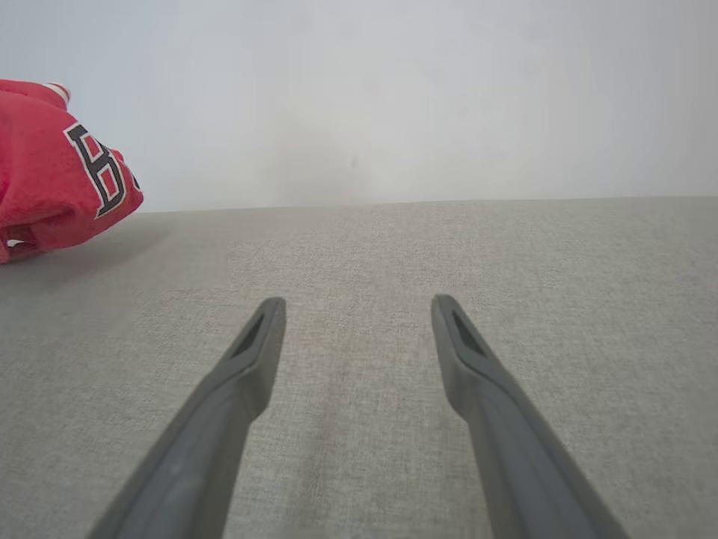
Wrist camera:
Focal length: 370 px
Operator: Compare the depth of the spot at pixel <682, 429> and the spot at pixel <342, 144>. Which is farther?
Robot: The spot at pixel <342, 144>
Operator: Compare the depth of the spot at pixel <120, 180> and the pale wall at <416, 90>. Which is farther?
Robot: The pale wall at <416, 90>
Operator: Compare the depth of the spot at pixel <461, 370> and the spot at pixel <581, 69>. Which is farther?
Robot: The spot at pixel <581, 69>
